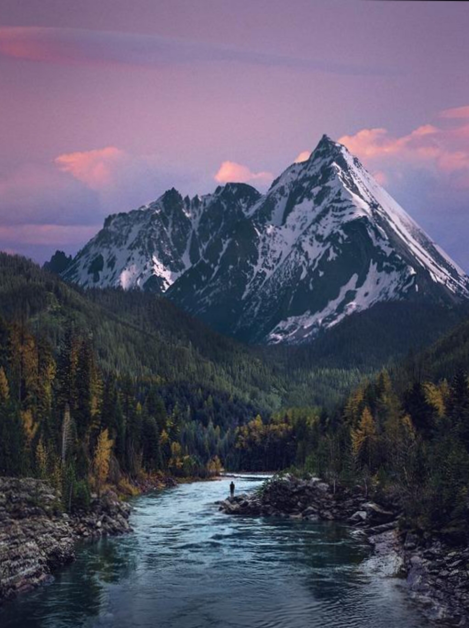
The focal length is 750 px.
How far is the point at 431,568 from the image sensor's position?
2586 inches

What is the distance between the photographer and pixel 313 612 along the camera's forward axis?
190 feet

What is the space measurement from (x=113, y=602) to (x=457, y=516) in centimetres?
3326

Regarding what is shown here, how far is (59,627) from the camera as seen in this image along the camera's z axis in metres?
54.3

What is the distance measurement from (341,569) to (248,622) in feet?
65.1

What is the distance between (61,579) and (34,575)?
2820mm

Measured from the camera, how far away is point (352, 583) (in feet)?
219

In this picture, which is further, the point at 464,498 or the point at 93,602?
the point at 464,498

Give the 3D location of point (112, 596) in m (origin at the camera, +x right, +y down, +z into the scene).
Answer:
(-10.24, 23.74, 62.88)

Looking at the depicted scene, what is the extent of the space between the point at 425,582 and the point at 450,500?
1342 centimetres

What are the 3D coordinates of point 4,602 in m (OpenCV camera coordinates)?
(-18.33, 22.93, 59.62)

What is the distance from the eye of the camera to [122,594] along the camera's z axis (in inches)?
2505

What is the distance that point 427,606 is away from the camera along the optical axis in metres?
58.1

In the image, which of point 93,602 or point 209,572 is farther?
point 209,572

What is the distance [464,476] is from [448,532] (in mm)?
7277

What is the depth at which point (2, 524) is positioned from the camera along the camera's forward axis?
233 ft

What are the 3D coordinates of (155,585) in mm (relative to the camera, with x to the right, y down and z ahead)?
(-7098, 24288, 67000)

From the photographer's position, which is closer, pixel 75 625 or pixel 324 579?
pixel 75 625

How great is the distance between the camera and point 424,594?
61.0 m

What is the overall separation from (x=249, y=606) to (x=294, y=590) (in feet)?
20.9

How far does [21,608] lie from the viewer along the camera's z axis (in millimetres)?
58438
